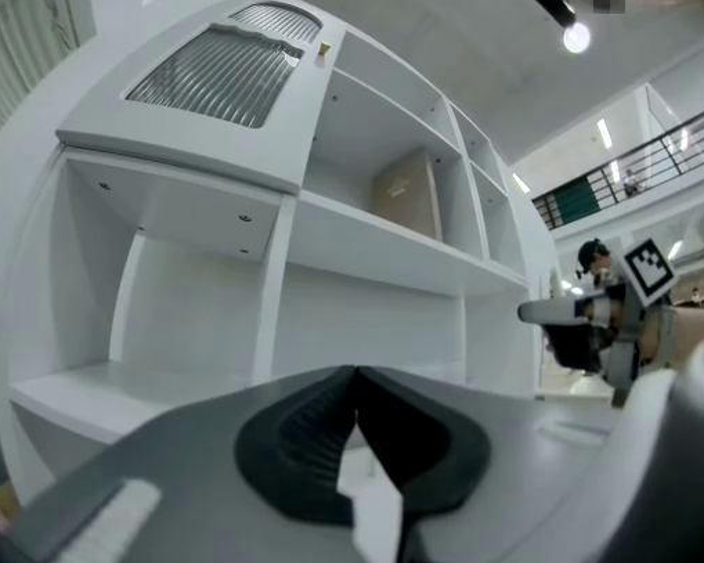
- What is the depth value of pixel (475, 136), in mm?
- about 680 millimetres
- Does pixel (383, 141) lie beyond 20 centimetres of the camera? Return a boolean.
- true
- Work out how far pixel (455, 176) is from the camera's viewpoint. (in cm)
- about 48.8 centimetres
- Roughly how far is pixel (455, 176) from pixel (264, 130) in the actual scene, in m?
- about 0.497 metres
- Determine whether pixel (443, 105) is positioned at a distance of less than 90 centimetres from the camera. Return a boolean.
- true
